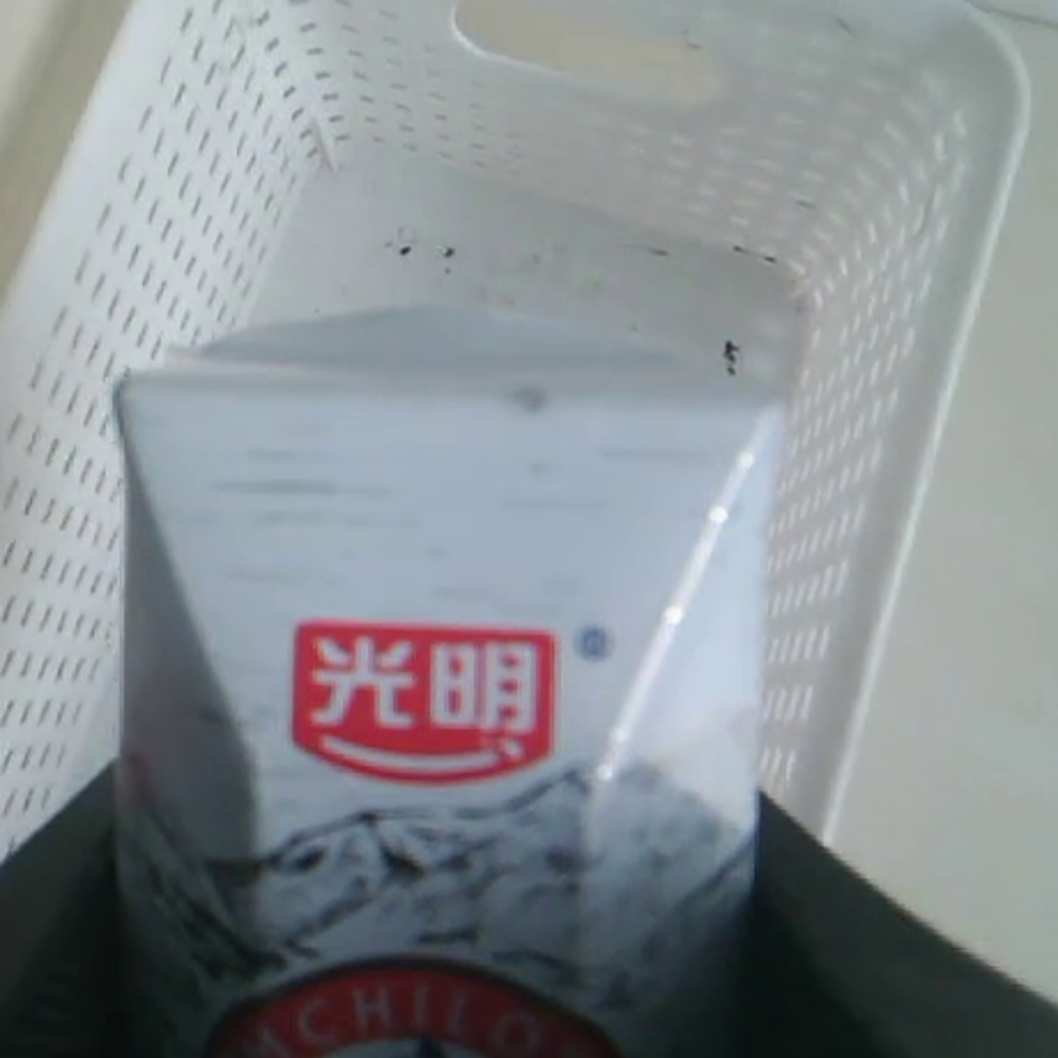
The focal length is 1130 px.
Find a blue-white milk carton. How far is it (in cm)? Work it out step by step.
Pixel: (442, 757)
Edges: (125, 707), (757, 707)
Span in the image = 757 - 125 = 632 px
True span ≈ 4.6 cm
Distance from the camera = focal length · true span / span in the image = 1130 · 4.6 / 632 = 8.2 cm
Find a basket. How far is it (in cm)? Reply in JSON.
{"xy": [371, 251], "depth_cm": 27.4}
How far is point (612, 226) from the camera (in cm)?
26.8
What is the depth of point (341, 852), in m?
0.075
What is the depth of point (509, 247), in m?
0.271
